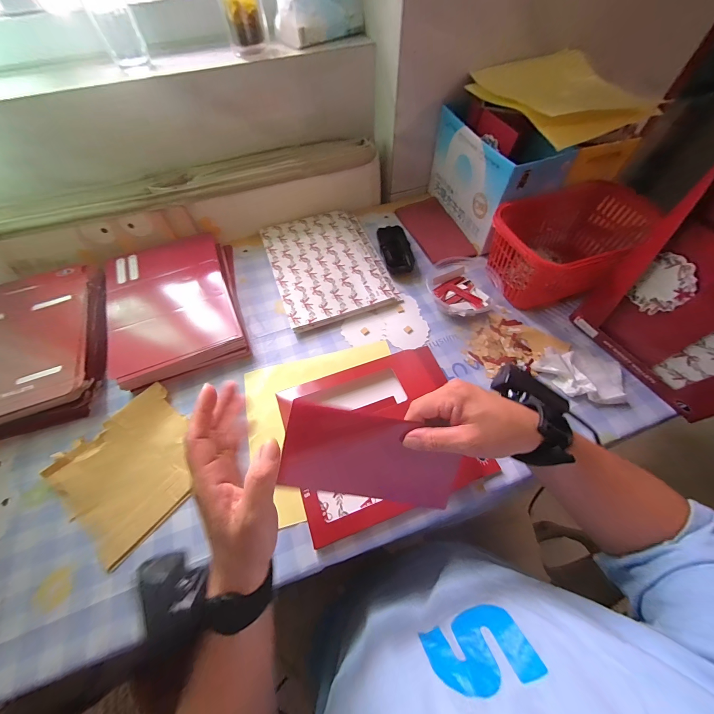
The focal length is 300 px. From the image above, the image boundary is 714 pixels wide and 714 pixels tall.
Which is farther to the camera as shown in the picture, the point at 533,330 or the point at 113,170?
the point at 113,170

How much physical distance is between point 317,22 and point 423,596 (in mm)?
819

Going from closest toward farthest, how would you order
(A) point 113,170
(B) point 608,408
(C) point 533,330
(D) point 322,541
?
(D) point 322,541
(B) point 608,408
(C) point 533,330
(A) point 113,170

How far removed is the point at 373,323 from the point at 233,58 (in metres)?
0.497

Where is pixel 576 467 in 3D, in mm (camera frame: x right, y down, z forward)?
(202, 102, 276)

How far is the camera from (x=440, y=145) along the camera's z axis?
572 millimetres

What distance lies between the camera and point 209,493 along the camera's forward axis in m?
0.219

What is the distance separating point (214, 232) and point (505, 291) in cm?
53.3

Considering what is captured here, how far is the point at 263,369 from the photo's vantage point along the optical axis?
0.445 meters

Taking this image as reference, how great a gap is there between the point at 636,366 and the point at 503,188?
12.50 inches

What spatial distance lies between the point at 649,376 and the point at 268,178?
26.15 inches

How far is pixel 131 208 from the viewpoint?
19.77 inches

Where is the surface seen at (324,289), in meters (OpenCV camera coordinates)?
(-0.055, -0.115, 0.509)

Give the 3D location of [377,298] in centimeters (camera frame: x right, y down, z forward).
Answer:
(3.4, -9.6, 49.6)

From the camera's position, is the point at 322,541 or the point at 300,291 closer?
the point at 322,541

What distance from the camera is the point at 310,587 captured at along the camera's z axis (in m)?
0.519

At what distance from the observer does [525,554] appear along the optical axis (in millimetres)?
509

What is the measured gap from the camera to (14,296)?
477 mm

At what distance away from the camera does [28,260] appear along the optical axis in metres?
0.511

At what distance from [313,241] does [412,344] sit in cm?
28.2

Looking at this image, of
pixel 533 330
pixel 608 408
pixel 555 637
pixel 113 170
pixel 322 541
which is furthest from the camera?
pixel 113 170

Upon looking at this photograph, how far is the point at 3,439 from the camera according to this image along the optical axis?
394 mm

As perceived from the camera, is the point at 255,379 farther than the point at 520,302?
No
